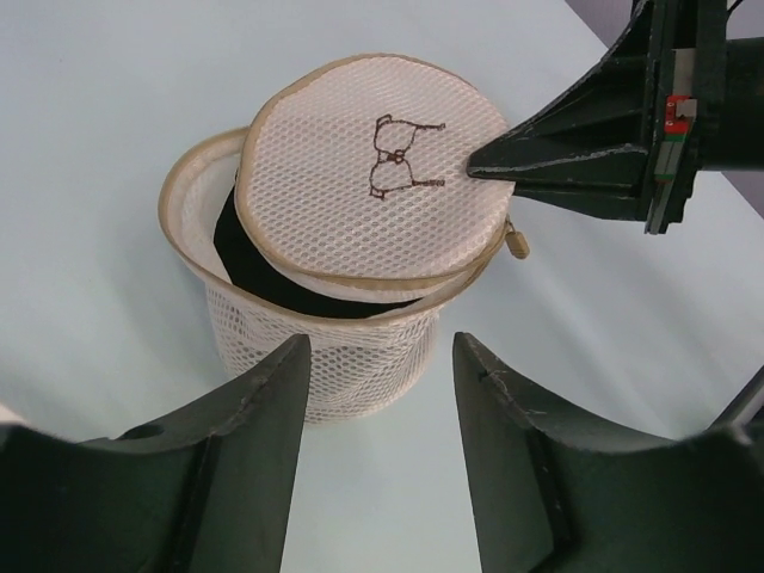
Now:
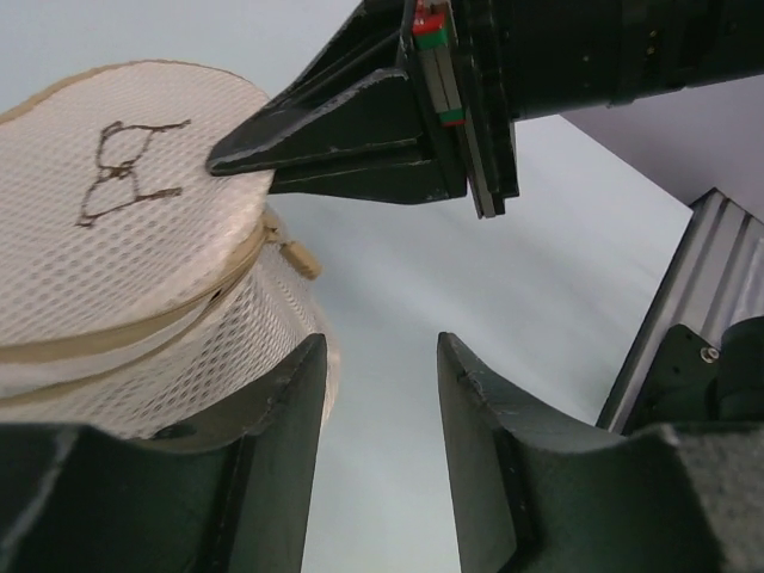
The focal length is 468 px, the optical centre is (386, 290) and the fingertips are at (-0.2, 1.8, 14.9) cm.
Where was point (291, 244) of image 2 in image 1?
[517, 234]
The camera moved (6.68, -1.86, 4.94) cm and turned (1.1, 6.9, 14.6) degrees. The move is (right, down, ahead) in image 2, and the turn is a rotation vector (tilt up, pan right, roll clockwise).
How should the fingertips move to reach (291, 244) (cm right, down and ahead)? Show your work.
In image 1: (517, 234)
Lens distortion: small
With the camera's turn undone = (517, 234) rotated by (-1.1, -6.9, -14.6) degrees = (442, 221)
Parallax in x = 442 − 291 = 151 px
Pixels from centre = 442 − 386 = 56 px
Depth = (focal length × move right − pixels from centre × move ahead) / parallax = (468 × 6.68 − 56 × 4.94) / 151 = (3126.24 − 276.64) / 151 = 2849.6 / 151 = 18.9 cm
Right of the camera = (x − centre x) × depth / focal length = (291 − 386) × 18.9 / 468 = -3.8 cm
Down from the camera = (y − centre y) × depth / focal length = (244 − 290) × 18.9 / 468 = -1.9 cm
From the fingertips = (right, down, depth) − fingertips = (-3.8, -1.9, 18.9) − (-0.2, 1.8, 14.9) = (-3.6, -3.7, 4.0) cm
Would the fingertips close on that exact spot? no
